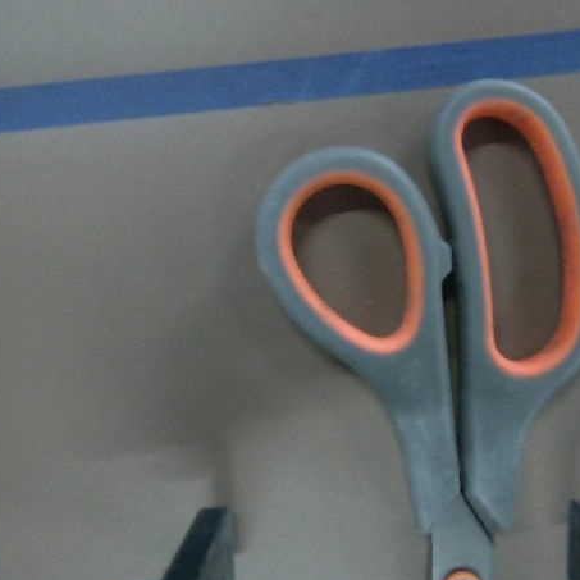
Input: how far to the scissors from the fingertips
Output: 30 millimetres.
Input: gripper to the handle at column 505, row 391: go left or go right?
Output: Right.
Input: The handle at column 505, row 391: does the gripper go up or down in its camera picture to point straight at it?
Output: Up.
